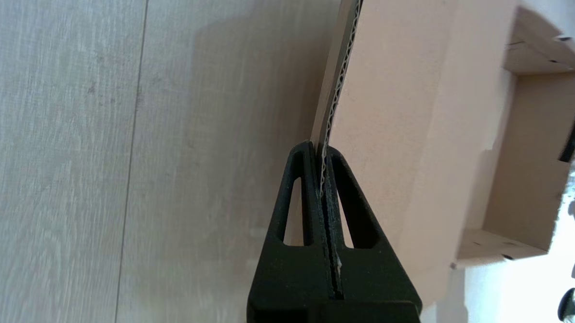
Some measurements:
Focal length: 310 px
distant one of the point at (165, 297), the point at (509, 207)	the point at (509, 207)
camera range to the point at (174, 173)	34 cm
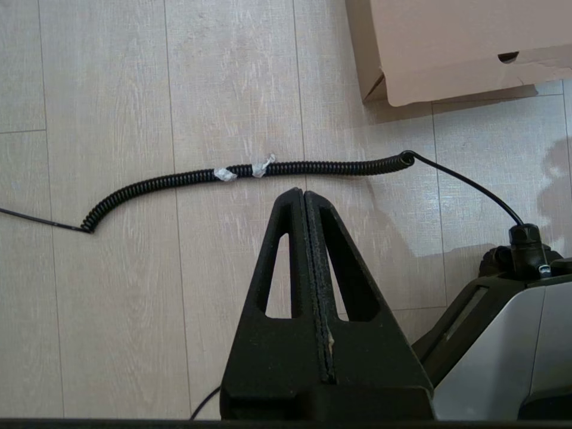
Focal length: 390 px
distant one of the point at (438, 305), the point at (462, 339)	the point at (438, 305)
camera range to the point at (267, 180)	61 cm
